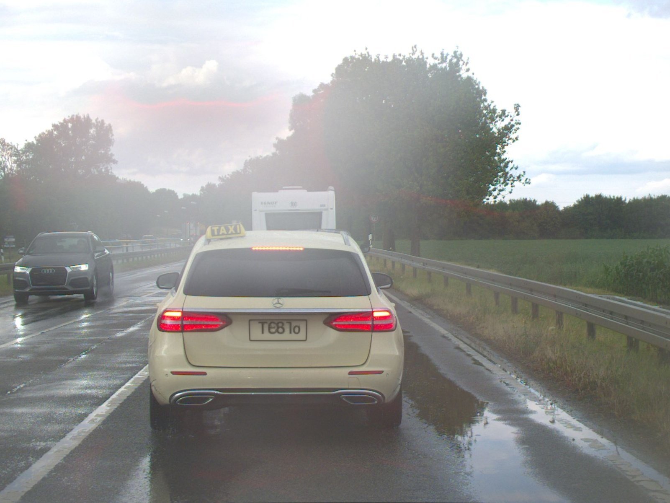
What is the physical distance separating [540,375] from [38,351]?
6.96 m

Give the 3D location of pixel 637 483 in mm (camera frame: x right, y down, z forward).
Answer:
(1797, 1371, 8509)

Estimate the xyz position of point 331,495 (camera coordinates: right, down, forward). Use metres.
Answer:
(-0.02, 1.45, 8.63)

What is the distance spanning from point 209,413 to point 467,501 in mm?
2215

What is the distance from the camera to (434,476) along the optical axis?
8934 millimetres

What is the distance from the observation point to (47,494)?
818 cm

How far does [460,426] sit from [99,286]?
2409 centimetres

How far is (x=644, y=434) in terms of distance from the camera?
10.4m

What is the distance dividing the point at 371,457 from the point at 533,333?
8.98 m

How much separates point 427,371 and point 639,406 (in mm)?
2552

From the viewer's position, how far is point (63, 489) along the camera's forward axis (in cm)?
838

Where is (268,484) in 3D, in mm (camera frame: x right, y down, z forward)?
(-430, 1486, 9250)

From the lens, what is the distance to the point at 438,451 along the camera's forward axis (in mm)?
9578

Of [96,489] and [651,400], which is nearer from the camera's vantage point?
[96,489]

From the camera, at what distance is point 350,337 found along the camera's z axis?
9531 millimetres

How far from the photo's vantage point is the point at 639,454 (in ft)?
31.4

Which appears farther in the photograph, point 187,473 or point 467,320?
point 467,320

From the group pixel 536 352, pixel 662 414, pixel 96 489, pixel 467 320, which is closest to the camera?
pixel 96 489

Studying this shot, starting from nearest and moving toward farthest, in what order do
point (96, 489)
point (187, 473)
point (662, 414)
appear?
1. point (96, 489)
2. point (187, 473)
3. point (662, 414)

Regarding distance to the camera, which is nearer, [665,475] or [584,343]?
[665,475]

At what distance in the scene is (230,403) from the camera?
9.43 metres

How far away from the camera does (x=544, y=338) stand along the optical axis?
17196 millimetres

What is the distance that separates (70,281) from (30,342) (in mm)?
12760
